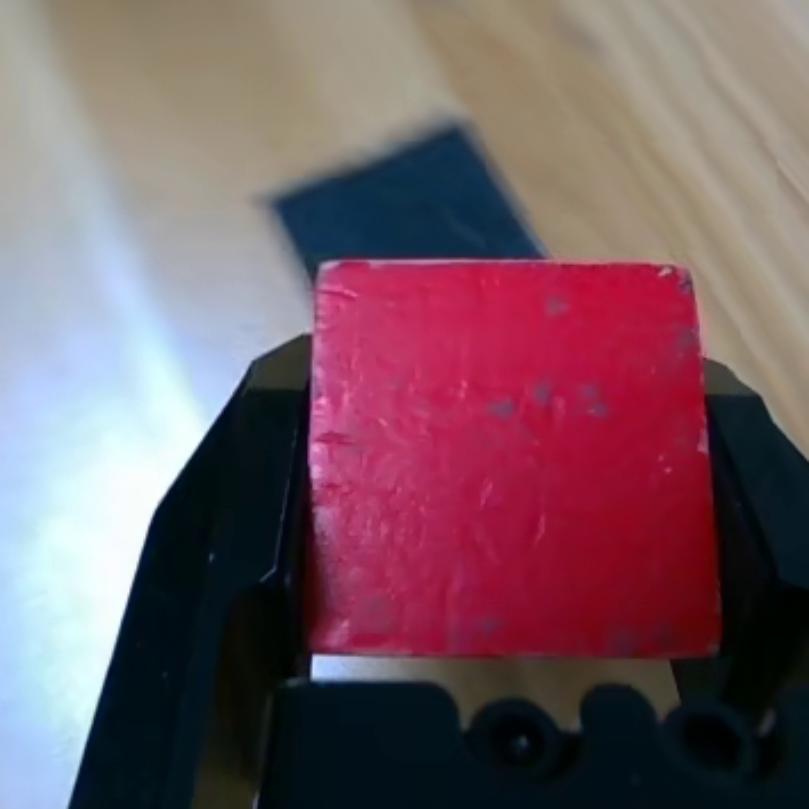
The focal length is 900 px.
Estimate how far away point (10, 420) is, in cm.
18.0
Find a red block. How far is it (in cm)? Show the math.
Location: (511, 459)
Edges: (308, 459), (709, 459)
Size in pixels = 709 - 308 = 401 px
Real size ≈ 4.3 cm
Distance from the camera = focal length · real size / size in pixels = 900 · 4.3 / 401 = 9.7 cm
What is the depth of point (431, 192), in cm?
19.5
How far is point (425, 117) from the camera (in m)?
0.202
